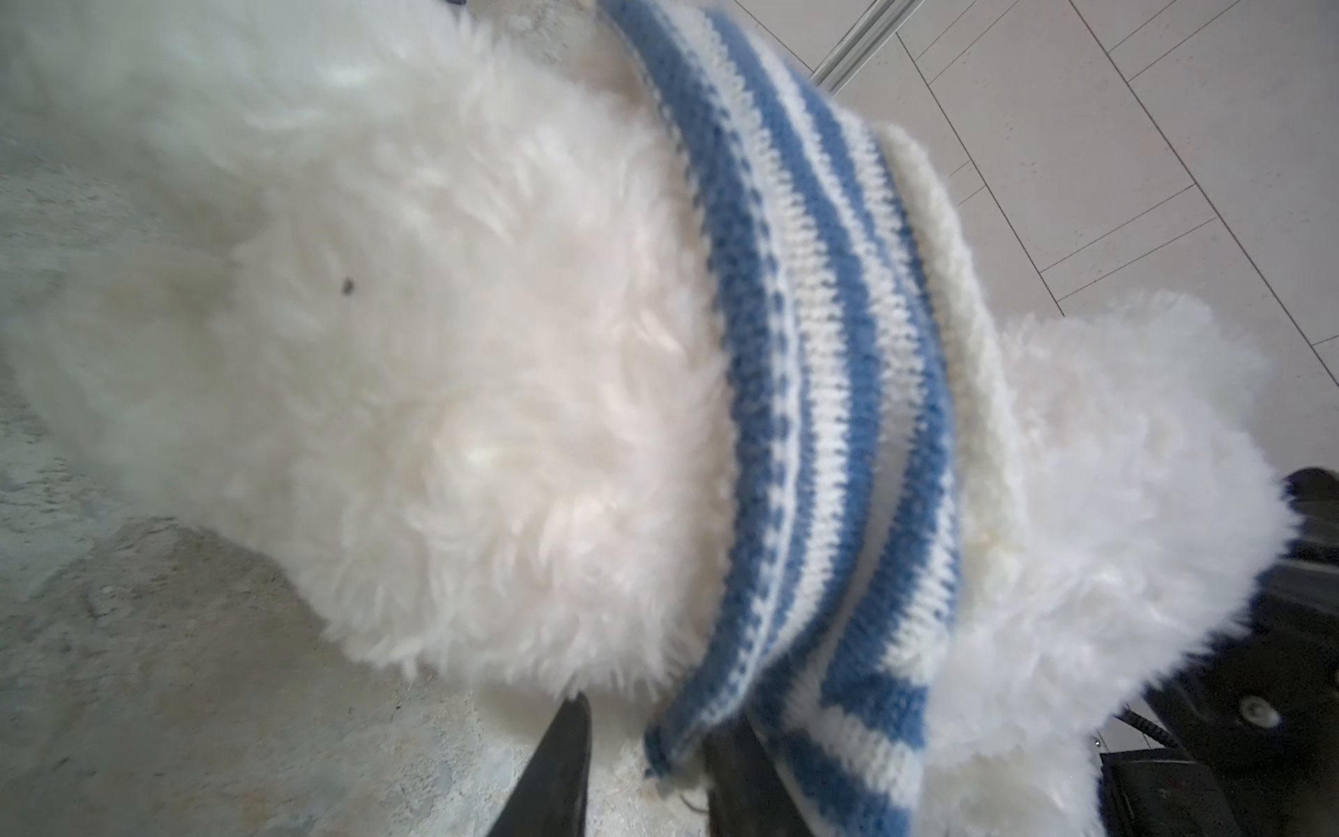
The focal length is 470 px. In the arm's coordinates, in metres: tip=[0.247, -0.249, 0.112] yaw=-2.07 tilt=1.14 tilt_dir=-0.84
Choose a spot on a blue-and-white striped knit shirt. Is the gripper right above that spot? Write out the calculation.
Blue-and-white striped knit shirt: pixel (858, 495)
Spot straight below the gripper: (461, 739)
Gap right in the picture ~ -0.003 m
Gap up in the picture ~ 0.022 m
Picture right, in the arm's axes = (cos(yaw), sin(yaw)) = (cos(-2.07), sin(-2.07)) = (-0.479, -0.878)
Picture up, in the arm's axes = (-sin(yaw), cos(yaw)) = (0.878, -0.479)
Move = gap right * picture right + gap up * picture up = -0.003 * (-0.479, -0.878) + 0.022 * (0.878, -0.479) = (0.021, -0.008) m
New position = tip + move = (0.247, -0.249) + (0.021, -0.008) = (0.268, -0.257) m
Length of the move = sqrt(0.021**2 + (-0.008)**2) = 0.022 m
Lined up (within 0.02 m)? 0.022 >= 0.02, so no
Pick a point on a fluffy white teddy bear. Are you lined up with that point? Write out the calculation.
Fluffy white teddy bear: pixel (406, 381)
Spot straight below the gripper: (461, 739)
Gap right in the picture ~ -0.060 m
Gap up in the picture ~ 0.030 m
Picture right, in the arm's axes = (cos(yaw), sin(yaw)) = (cos(-2.07), sin(-2.07)) = (-0.479, -0.878)
Picture up, in the arm's axes = (-sin(yaw), cos(yaw)) = (0.878, -0.479)
Move = gap right * picture right + gap up * picture up = -0.060 * (-0.479, -0.878) + 0.030 * (0.878, -0.479) = (0.055, 0.038) m
New position = tip + move = (0.247, -0.249) + (0.055, 0.038) = (0.302, -0.211) m
Length of the move = sqrt(0.055**2 + 0.038**2) = 0.067 m
Lined up (within 0.02 m)? 0.067 >= 0.02, so no
